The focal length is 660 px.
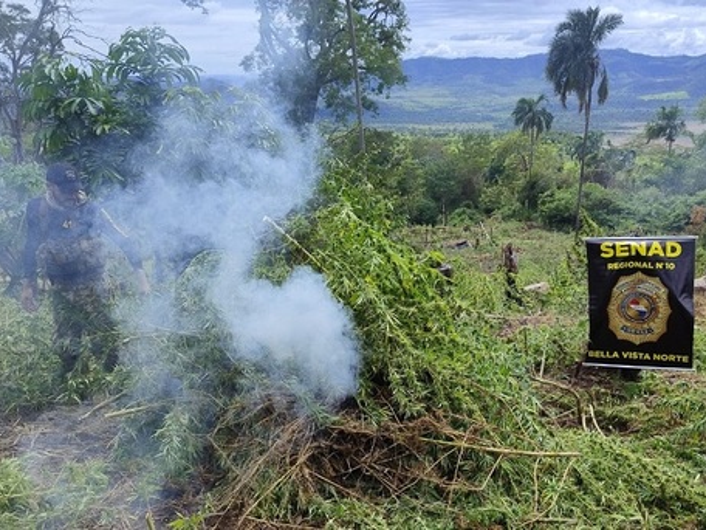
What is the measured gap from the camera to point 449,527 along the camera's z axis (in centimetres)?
315

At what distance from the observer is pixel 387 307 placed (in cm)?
369

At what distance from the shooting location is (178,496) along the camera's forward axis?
3.34 metres

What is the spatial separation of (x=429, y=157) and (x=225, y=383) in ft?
108

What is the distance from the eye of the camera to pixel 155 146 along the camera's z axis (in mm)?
4972

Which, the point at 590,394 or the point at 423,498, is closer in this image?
the point at 423,498

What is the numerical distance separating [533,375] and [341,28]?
14016mm

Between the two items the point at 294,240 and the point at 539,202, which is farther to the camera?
the point at 539,202

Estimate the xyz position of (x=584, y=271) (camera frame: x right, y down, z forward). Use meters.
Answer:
(3.06, 0.09, 8.62)

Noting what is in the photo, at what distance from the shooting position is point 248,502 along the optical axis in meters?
3.20

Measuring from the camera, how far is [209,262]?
404 cm

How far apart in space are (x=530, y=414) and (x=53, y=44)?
45.8 ft

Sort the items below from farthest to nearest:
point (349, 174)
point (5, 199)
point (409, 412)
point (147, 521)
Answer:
point (5, 199) → point (349, 174) → point (409, 412) → point (147, 521)

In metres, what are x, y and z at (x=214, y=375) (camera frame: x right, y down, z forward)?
(-0.76, 0.61, 3.71)

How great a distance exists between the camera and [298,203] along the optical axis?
437cm

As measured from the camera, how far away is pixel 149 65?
4.96 m

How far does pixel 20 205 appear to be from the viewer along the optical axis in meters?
9.38

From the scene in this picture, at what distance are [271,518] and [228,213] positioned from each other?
2.10 meters

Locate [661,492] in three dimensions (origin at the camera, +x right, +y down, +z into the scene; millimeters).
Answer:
(1651, 1213, 3470)

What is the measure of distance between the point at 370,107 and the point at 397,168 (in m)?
1.90

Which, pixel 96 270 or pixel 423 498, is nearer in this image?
pixel 423 498

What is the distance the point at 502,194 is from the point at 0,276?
27489 mm

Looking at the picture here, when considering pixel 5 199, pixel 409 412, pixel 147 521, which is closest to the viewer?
pixel 147 521
